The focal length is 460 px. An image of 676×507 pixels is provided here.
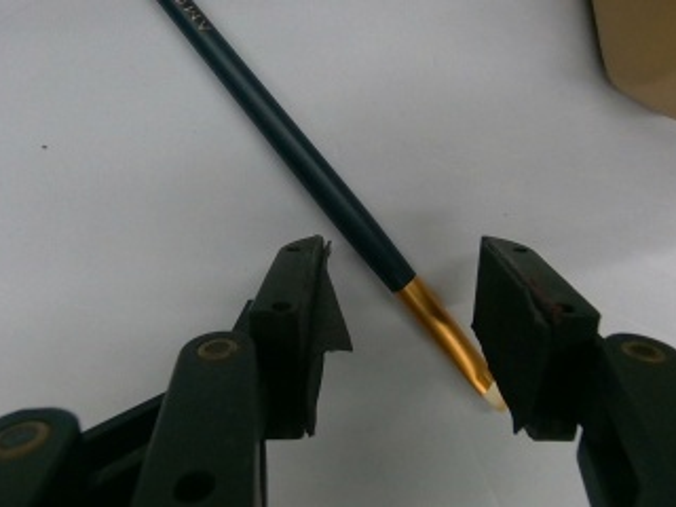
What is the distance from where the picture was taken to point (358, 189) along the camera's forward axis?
112 mm

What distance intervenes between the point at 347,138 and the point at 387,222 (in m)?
0.02

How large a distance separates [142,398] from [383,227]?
0.07 metres

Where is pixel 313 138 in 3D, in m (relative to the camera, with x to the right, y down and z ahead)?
(-0.006, -0.027, 0.110)

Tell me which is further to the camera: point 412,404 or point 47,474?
point 412,404

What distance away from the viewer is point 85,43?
0.10 m

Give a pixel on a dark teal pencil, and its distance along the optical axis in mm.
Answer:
(311, 167), 107 mm

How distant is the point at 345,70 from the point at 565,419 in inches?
3.39

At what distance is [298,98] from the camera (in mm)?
108

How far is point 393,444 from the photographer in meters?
0.12

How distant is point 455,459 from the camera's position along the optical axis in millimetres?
122

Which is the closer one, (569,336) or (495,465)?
(569,336)

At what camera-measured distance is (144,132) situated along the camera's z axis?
107 mm

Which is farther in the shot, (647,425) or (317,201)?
(317,201)

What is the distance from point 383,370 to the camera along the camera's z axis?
11.8 centimetres

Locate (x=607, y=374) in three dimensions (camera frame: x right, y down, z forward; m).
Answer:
(0.038, 0.017, 0.063)

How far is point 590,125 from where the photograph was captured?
0.371 ft

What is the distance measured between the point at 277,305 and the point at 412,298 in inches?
1.85
